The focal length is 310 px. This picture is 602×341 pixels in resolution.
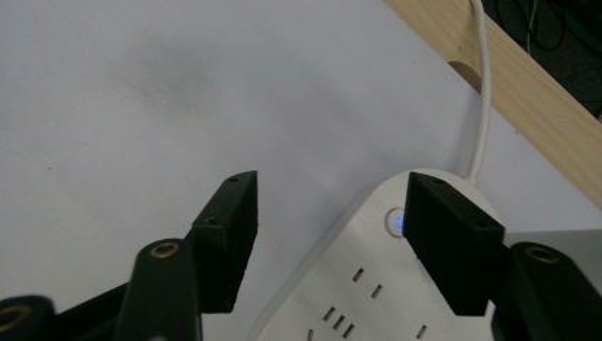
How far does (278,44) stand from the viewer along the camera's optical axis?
0.213 meters

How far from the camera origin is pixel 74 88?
0.181 meters

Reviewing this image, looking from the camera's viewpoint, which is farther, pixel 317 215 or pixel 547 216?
pixel 547 216

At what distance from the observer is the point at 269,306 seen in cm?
17.1

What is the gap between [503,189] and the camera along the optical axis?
221 millimetres

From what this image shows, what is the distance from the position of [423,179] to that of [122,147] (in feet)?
0.538

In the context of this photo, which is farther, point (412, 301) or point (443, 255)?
point (412, 301)

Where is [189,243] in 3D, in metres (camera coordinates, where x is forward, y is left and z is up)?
(0.069, 0.025, -0.016)

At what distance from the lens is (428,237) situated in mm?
93

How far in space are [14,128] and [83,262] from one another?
3.32 inches

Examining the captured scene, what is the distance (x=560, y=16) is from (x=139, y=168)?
1754mm

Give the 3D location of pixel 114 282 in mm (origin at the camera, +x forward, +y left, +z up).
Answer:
(162, 99, -59)

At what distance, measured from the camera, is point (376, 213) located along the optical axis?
0.168 m

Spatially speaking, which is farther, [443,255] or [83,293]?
[83,293]

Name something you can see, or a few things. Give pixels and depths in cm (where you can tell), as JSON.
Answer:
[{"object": "white power strip", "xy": [369, 283], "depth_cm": 15.8}, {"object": "white cord", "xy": [486, 91]}]

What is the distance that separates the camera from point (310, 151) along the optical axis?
0.655ft

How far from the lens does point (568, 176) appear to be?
0.260 meters

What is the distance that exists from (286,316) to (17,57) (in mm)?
210
